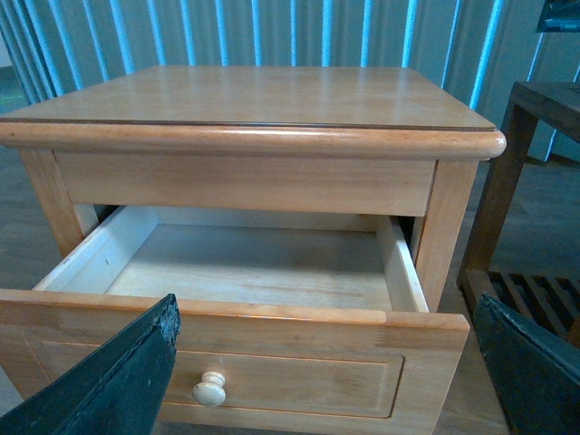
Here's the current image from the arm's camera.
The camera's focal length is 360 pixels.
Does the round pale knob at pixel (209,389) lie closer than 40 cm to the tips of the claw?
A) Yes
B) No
A
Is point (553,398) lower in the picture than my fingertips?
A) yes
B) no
A
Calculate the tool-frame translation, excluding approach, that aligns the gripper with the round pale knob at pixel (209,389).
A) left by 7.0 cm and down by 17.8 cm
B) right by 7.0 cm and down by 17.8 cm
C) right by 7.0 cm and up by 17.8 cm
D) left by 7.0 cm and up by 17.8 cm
A
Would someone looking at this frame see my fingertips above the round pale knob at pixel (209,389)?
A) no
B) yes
B
